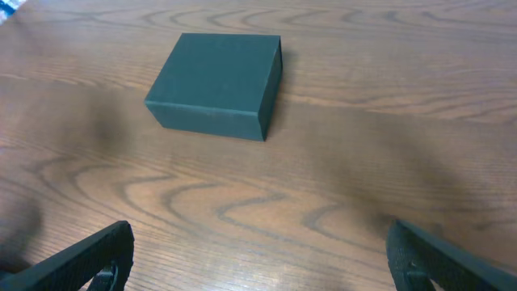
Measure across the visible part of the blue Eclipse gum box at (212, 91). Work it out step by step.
Actual span ~ 19.0 cm
Opposite edges: (207, 132), (220, 34)
Span in the image = sqrt((220 - 207)**2 + (132 - 34)**2) = 99 px
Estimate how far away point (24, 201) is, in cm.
48.0
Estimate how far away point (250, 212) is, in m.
0.406
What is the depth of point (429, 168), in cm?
39.8
